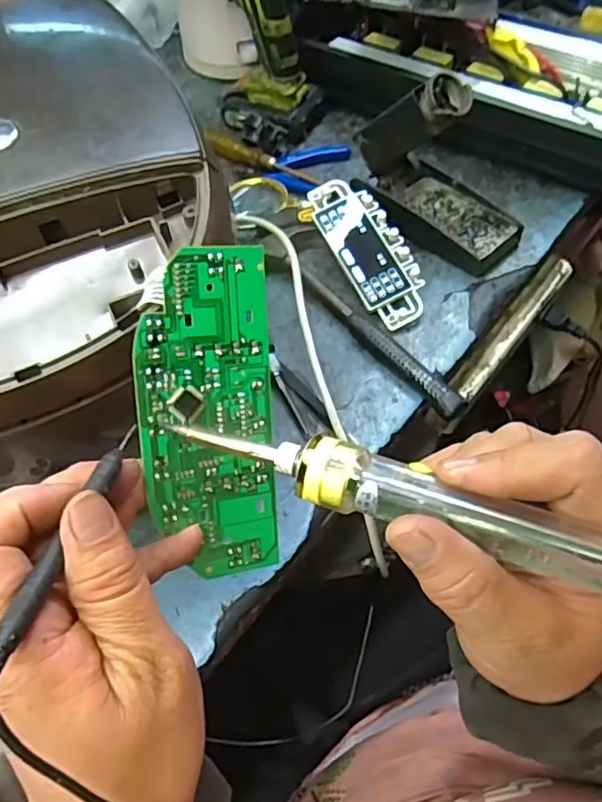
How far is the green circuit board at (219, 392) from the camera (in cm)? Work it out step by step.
Opposite edges: (196, 247), (211, 577)
Actual span ≈ 15.4 cm
Span in pixels = √((211 - 196)² + (577 - 247)²) = 330 px
Focal length ≈ 610 px
Distance = focal length · actual span / span in pixels = 610 · 15.4 / 330 = 28.5 cm
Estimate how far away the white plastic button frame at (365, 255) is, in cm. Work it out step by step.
Opposite edges: (328, 181), (412, 323)
Actual span ≈ 15.0 cm
Span in pixels = √((412 - 328)² + (323 - 181)²) = 165 px
Distance = focal length · actual span / span in pixels = 610 · 15.0 / 165 = 55.5 cm
